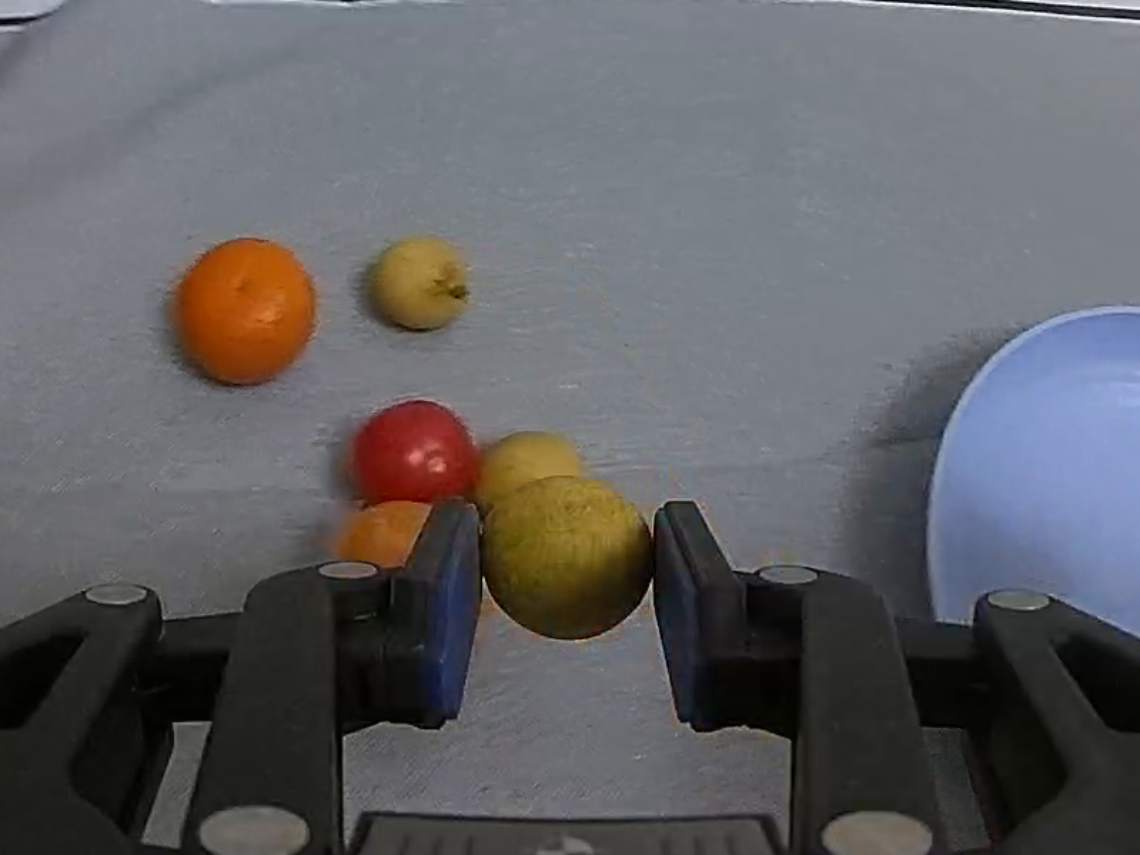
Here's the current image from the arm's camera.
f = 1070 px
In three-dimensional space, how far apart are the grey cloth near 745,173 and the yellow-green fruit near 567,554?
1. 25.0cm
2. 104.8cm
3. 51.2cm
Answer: 1. 25.0cm
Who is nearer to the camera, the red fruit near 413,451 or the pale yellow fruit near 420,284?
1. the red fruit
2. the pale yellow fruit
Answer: 1. the red fruit
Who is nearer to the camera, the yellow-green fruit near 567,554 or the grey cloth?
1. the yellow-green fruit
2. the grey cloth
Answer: 1. the yellow-green fruit
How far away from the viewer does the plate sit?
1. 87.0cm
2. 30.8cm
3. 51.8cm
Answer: 2. 30.8cm
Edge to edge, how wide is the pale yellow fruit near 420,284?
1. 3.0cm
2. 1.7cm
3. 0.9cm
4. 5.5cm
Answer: 1. 3.0cm
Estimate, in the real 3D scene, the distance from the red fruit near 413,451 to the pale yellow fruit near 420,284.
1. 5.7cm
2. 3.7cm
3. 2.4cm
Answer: 1. 5.7cm
